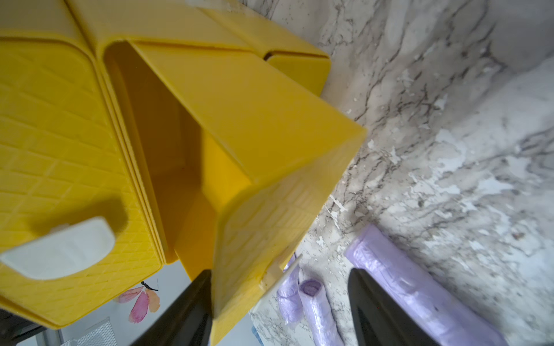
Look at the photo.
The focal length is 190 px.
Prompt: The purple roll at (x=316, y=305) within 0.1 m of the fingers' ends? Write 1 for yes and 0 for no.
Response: 0

